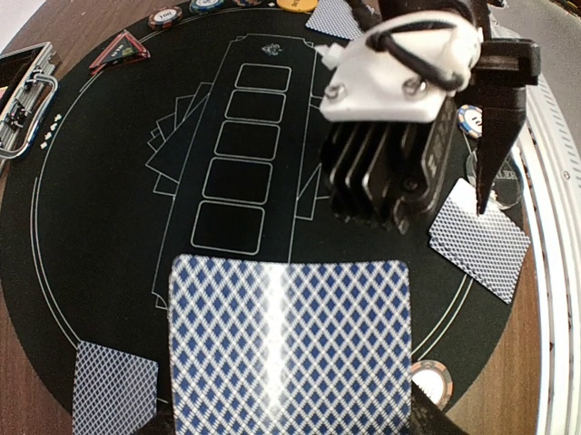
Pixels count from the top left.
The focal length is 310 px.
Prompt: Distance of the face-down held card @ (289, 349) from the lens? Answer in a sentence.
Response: It's about 6.5 cm away.

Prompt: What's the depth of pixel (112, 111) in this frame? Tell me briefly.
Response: About 22.8 cm from the camera.

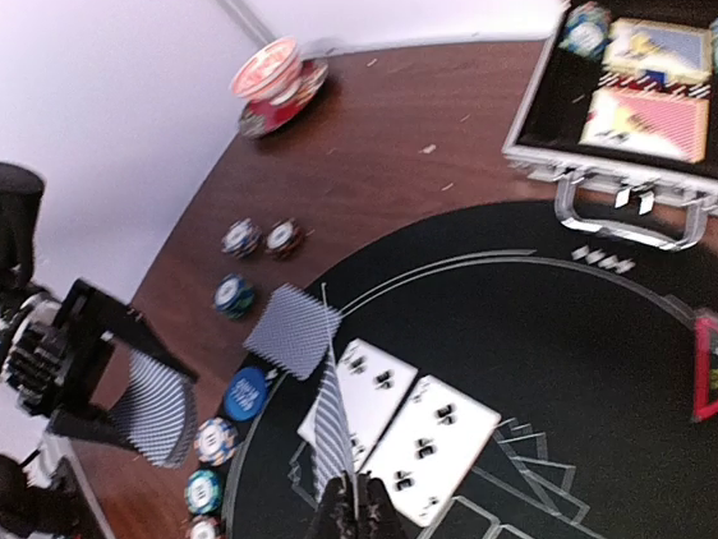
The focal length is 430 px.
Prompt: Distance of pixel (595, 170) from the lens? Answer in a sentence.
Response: It's about 26.4 cm away.

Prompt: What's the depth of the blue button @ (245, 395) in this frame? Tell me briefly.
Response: About 36.2 cm from the camera.

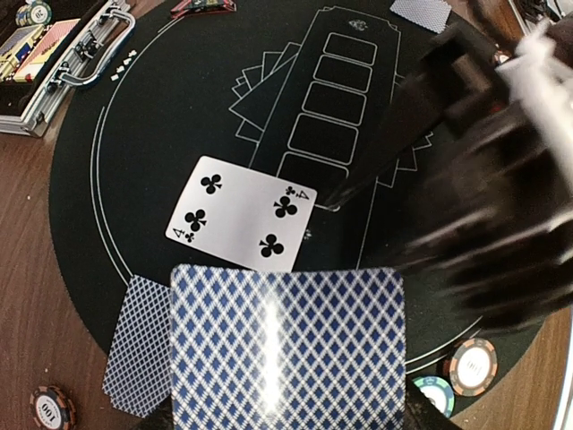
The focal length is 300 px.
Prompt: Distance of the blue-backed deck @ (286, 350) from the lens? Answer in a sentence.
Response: It's about 6.4 cm away.

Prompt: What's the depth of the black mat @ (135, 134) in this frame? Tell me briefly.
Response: About 20.6 cm from the camera.

